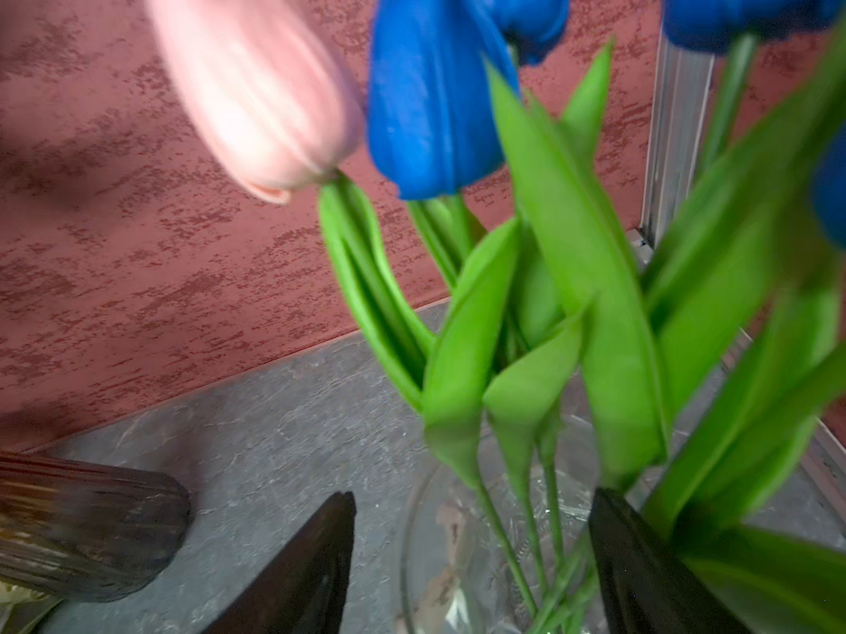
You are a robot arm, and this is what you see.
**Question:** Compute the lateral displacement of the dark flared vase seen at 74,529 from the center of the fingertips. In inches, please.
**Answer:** 12.5 in left

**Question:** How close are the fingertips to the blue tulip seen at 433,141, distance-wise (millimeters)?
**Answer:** 87 mm

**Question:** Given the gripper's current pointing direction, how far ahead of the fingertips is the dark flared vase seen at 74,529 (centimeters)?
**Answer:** 11.7 cm

